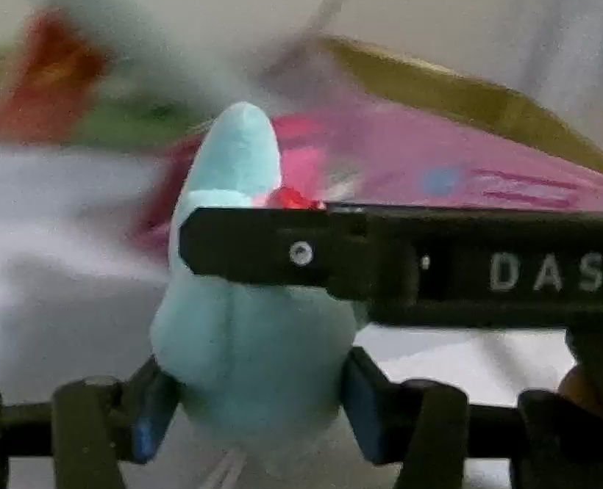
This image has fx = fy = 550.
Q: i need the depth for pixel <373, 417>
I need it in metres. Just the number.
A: 0.102
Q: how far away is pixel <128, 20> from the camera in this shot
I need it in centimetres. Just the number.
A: 27.3
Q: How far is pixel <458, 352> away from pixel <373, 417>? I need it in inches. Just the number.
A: 8.3
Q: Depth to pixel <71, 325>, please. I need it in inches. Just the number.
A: 8.9
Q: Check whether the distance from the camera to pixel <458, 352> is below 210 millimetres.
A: no
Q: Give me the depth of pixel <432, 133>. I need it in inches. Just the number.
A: 15.7
